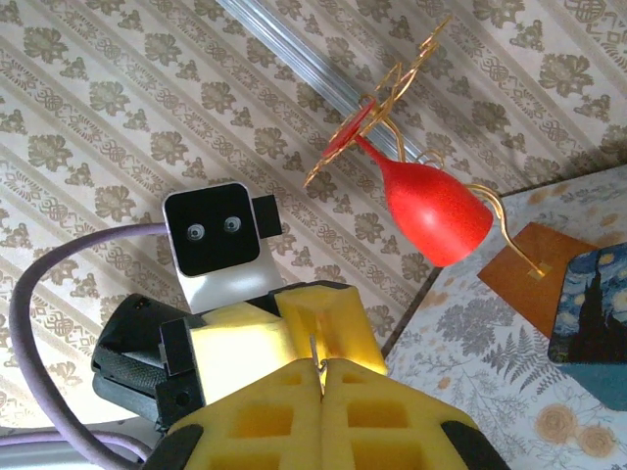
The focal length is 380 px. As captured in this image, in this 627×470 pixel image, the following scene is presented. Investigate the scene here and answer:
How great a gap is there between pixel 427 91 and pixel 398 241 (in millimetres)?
311

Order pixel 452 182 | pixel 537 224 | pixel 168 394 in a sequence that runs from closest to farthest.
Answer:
pixel 168 394
pixel 452 182
pixel 537 224

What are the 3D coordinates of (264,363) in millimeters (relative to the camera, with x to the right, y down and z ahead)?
(-15, 38, 113)

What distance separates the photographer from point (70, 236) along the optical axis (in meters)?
0.656

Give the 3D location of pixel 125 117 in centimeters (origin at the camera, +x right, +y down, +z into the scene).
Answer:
(-35.2, -21.6, 70.2)

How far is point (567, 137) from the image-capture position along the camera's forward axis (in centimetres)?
58.2

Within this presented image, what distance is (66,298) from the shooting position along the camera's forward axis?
0.644 m

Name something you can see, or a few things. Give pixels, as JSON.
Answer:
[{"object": "key", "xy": [313, 350]}]

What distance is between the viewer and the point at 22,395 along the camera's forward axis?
2.017 feet

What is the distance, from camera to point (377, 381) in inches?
3.05

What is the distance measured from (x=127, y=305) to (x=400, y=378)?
19.77 inches

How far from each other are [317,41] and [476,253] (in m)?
0.511

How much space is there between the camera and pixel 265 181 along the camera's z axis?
76.6 centimetres

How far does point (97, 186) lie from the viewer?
67.7 cm

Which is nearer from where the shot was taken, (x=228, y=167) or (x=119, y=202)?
(x=119, y=202)

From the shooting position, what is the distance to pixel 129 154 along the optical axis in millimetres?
698

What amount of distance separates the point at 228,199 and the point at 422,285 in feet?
2.352

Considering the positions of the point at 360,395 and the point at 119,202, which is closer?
the point at 360,395
